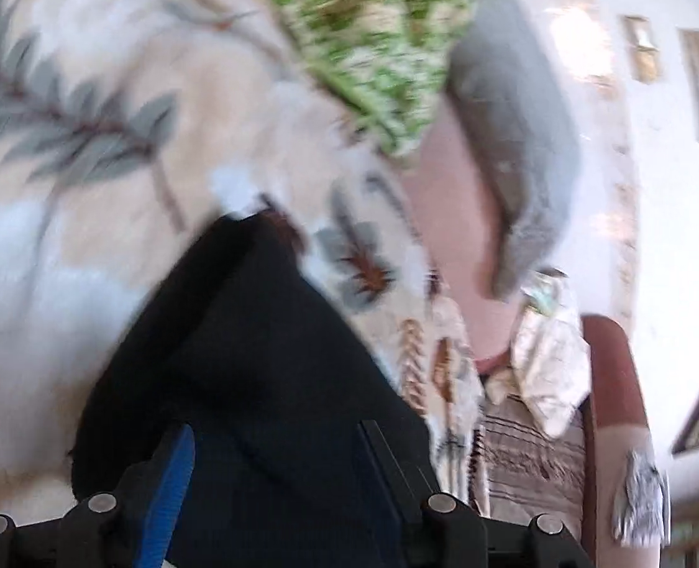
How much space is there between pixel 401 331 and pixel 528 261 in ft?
1.28

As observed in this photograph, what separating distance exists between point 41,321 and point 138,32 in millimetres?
159

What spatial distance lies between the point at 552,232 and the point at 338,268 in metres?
0.52

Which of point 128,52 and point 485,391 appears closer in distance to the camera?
point 128,52

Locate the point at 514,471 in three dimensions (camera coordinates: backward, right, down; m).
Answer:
(-0.758, 0.405, 0.412)

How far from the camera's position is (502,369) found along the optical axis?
92.3 centimetres

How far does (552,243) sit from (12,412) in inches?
30.00

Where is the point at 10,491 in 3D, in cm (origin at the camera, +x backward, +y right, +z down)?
(-6.2, -9.0, 5.5)

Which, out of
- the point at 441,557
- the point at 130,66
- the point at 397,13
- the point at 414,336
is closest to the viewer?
the point at 441,557

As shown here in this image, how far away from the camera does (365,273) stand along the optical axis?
14.06 inches

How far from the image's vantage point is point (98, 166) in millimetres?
106

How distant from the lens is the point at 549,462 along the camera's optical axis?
0.78 meters

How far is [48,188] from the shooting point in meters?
0.09

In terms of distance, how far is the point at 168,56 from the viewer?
13.3 cm

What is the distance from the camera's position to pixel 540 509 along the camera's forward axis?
2.250 ft

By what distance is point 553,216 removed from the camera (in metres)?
0.62

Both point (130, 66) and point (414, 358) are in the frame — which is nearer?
point (130, 66)
